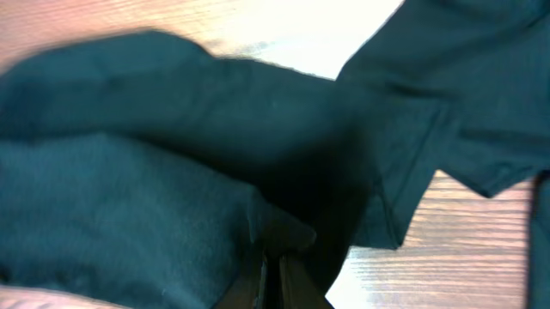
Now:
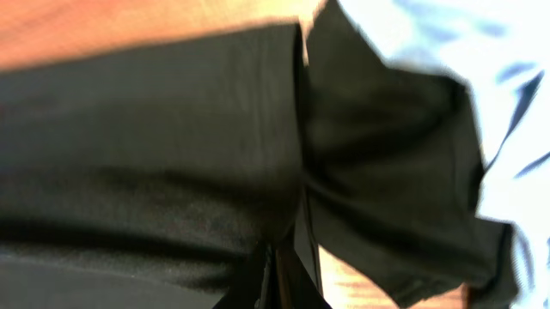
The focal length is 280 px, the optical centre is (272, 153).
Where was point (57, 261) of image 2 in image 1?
[145, 155]
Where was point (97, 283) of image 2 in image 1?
[183, 178]
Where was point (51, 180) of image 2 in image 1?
[157, 76]
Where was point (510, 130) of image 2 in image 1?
out of view
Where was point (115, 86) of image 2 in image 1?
out of view
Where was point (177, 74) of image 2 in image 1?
out of view
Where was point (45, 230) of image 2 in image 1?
[140, 124]
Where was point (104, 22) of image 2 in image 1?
out of view
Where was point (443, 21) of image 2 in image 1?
out of view
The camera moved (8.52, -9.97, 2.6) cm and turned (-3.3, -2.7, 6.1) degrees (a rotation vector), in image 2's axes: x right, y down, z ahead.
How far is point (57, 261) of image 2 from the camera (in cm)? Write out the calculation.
In image 1: (145, 155)
Lens distortion: small
With the camera's turn undone = (145, 155) rotated by (3.3, 2.7, -6.1) degrees = (161, 152)
Disparity in y = 152 - 261 = -109 px
Pixels from centre = 152 - 153 = -1 px
Depth = (focal length * move down - pixels from centre * move ahead) / disparity = (280 * (-9.97) - (-1) * 2.6) / (-109) = (-2791.6 - (-2.6)) / (-109) = -2789 / (-109) = 25.6 cm
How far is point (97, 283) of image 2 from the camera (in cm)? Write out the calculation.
In image 1: (183, 178)
Lens distortion: small
With the camera's turn undone = (183, 178) rotated by (3.3, 2.7, -6.1) degrees = (200, 170)
Disparity in y = 170 - 283 = -113 px
Pixels from centre = 170 - 153 = 17 px
Depth = (focal length * move down - pixels from centre * move ahead) / disparity = (280 * (-9.97) - 17 * 2.6) / (-113) = (-2791.6 - 44.2) / (-113) = -2835.8 / (-113) = 25.1 cm
